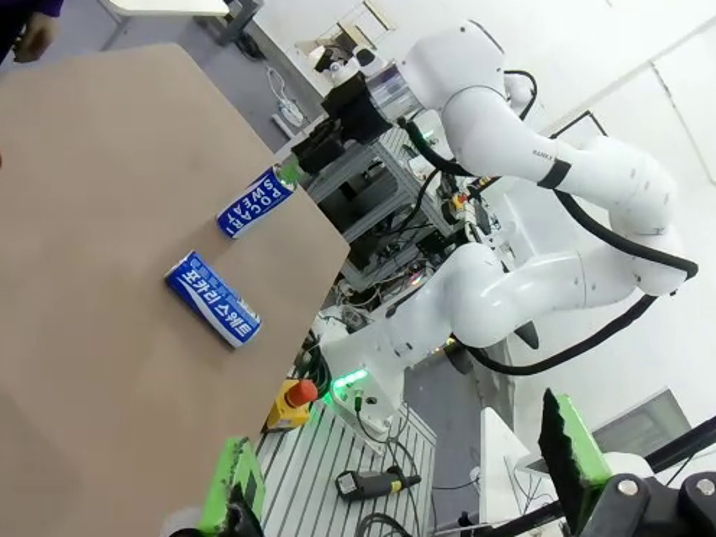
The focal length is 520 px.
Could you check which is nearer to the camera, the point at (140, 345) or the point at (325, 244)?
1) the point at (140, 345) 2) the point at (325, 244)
1)
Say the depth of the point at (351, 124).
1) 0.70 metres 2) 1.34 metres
1)
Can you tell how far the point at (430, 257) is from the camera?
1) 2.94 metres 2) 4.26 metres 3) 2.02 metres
1)
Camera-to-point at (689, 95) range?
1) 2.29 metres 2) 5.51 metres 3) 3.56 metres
3)
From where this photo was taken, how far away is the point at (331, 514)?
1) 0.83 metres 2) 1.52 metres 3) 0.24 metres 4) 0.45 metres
1)
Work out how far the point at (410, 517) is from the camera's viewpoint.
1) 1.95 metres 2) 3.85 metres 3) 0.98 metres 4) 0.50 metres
3)
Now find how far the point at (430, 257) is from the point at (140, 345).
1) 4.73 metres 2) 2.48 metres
2)
